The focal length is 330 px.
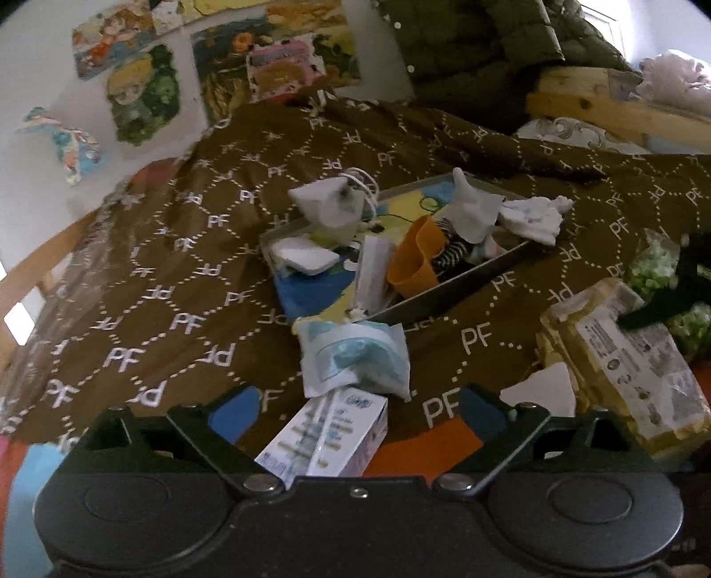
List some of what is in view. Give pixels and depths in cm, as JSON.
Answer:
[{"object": "orange cup", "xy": [417, 262], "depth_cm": 34.0}, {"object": "white cloth pouch", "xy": [329, 205], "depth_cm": 45.1}, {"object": "white box", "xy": [329, 437], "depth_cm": 20.3}, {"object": "blue-and-white soft packet", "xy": [355, 360], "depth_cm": 24.3}, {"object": "white-and-blue cloth", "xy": [533, 218], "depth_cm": 34.0}, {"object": "brown patterned bedspread", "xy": [155, 266], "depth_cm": 38.6}]

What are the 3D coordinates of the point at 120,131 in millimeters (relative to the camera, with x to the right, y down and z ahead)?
(-785, -580, 762)

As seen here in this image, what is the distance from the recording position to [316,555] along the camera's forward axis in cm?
4.2

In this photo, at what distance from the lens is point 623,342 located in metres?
0.190

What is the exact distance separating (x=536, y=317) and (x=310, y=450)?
9.10 inches

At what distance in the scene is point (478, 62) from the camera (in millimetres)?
617

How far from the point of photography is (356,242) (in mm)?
473

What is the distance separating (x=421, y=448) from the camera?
0.744ft

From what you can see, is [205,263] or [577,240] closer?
[577,240]

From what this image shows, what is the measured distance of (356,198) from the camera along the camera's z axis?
1.584ft

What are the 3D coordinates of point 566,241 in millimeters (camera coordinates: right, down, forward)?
(251, -83, 346)

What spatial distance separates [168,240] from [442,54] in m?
0.772

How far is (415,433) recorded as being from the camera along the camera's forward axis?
0.239 metres

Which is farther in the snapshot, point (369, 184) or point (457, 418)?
point (369, 184)

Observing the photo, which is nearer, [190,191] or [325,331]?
[325,331]

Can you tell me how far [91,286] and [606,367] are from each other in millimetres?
620

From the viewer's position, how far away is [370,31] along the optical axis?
2.809ft

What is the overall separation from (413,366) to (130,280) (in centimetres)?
35.7
